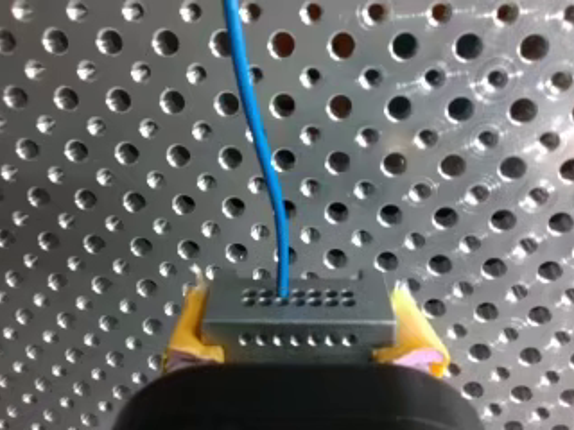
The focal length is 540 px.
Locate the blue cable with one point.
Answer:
(262, 162)

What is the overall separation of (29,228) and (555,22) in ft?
0.689

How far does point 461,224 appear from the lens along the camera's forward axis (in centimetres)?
20.1

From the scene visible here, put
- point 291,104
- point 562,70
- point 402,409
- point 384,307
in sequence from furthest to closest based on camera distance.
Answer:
point 291,104, point 562,70, point 384,307, point 402,409

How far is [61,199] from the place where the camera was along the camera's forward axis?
21.9 centimetres

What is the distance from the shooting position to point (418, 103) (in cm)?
18.5

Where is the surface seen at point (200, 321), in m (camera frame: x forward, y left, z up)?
(0.123, 0.020, -0.024)

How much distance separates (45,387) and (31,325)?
3.9 centimetres

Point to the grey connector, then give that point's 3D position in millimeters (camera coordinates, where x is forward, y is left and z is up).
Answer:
(298, 314), at (113, -2, -21)

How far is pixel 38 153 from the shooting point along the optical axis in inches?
8.37

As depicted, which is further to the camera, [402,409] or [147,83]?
[147,83]

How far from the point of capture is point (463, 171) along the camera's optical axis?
193 mm

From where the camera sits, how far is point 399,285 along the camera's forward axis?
215 mm

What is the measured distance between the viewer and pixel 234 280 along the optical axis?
4.98 inches

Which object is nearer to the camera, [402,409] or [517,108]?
[402,409]

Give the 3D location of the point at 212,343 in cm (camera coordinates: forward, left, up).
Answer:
(11.5, 1.6, -2.7)

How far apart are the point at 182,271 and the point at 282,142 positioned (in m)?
0.072

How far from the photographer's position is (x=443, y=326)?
220mm

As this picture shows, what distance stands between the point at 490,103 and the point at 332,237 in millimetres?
74
